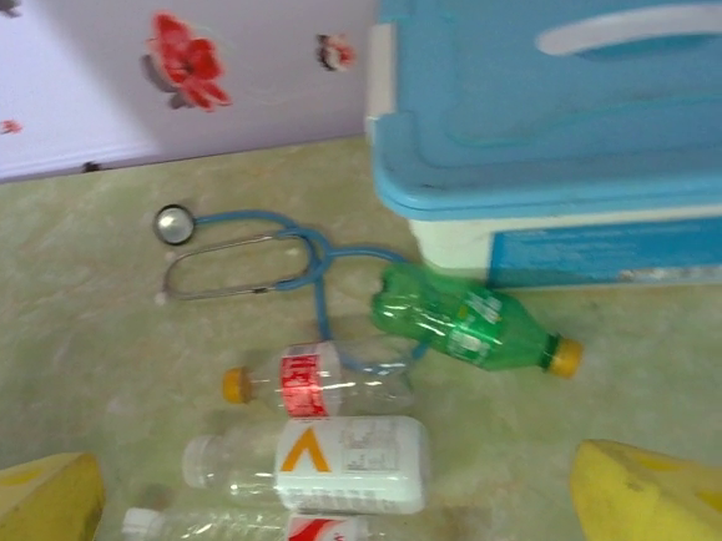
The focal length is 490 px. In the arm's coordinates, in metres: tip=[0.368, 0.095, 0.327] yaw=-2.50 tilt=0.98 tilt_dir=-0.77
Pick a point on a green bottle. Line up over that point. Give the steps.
Green bottle: at (468, 322)
Where the gripper would land: (436, 535)
Gap right in the image ~ 0.045 m
Gap up in the image ~ 0.139 m
Image right, in the arm's axes = (cos(yaw), sin(yaw)) = (cos(-2.50), sin(-2.50)) = (-0.801, -0.598)
Image up, in the arm's axes = (-sin(yaw), cos(yaw)) = (0.598, -0.801)
Move = gap right * image right + gap up * image up = 0.045 * (-0.801, -0.598) + 0.139 * (0.598, -0.801) = (0.047, -0.138) m
Goal = tip + move = (0.368, 0.095) + (0.047, -0.138) = (0.415, -0.043) m
Distance to move = sqrt(0.047**2 + (-0.138)**2) = 0.146 m
Lined up before moving (within 0.02 m)? 0.146 >= 0.02, so no
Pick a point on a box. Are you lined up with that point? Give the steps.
Box: at (545, 114)
Where the gripper would land: (436, 535)
Gap right in the image ~ 0.103 m
Gap up in the image ~ 0.211 m
Image right, in the arm's axes = (cos(yaw), sin(yaw)) = (cos(-2.50), sin(-2.50)) = (-0.801, -0.598)
Image up, in the arm's axes = (-sin(yaw), cos(yaw)) = (0.598, -0.801)
Move = gap right * image right + gap up * image up = 0.103 * (-0.801, -0.598) + 0.211 * (0.598, -0.801) = (0.044, -0.231) m
Goal = tip + move = (0.368, 0.095) + (0.044, -0.231) = (0.412, -0.136) m
Distance to move = sqrt(0.044**2 + (-0.231)**2) = 0.235 m
Lined up (within 0.02 m)? 0.235 >= 0.02, so no
